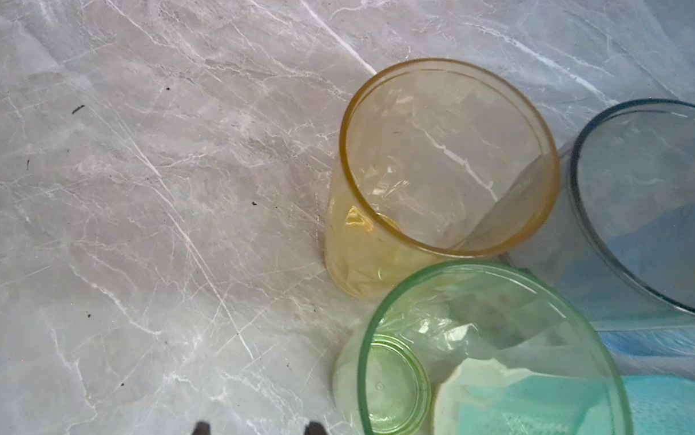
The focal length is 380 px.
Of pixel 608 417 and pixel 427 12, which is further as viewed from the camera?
pixel 427 12

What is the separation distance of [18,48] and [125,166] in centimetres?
16.4

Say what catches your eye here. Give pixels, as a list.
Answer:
- green glass (496,411)

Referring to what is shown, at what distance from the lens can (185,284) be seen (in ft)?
0.84

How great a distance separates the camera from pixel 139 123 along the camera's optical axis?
11.57 inches

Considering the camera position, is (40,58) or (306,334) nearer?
(306,334)

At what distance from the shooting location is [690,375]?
0.30 meters

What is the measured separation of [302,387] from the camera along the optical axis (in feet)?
0.82

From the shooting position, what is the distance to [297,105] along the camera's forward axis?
32.6 centimetres

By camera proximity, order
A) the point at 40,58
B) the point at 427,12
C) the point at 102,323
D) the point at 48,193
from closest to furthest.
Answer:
the point at 102,323 < the point at 48,193 < the point at 40,58 < the point at 427,12

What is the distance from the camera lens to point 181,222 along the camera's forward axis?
0.27 metres

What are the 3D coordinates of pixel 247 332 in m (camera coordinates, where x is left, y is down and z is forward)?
(0.069, 0.074, 0.255)

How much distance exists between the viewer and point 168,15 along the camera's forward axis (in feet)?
1.10

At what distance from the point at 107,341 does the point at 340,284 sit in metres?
0.17

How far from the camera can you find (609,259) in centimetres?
15.9

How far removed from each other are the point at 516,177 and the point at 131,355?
24.3cm

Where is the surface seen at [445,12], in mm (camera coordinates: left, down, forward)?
(-84, -176, 389)

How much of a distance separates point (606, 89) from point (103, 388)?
0.45 metres
